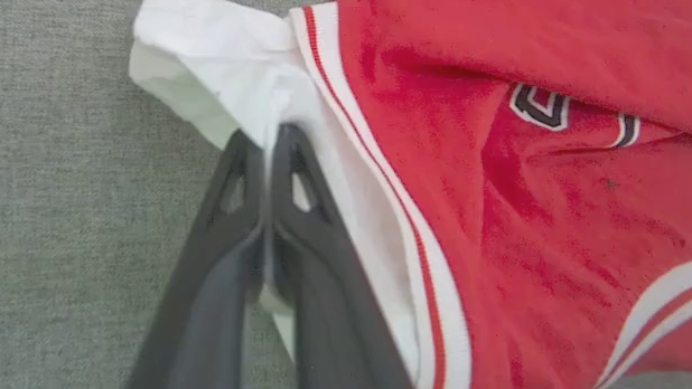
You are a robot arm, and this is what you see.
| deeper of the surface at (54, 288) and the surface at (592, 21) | The surface at (592, 21). |
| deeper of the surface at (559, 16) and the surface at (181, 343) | The surface at (559, 16). |
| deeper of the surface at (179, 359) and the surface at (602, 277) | The surface at (602, 277). |
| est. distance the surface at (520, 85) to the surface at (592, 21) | 5 centimetres. |
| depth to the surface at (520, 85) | 21 centimetres. |
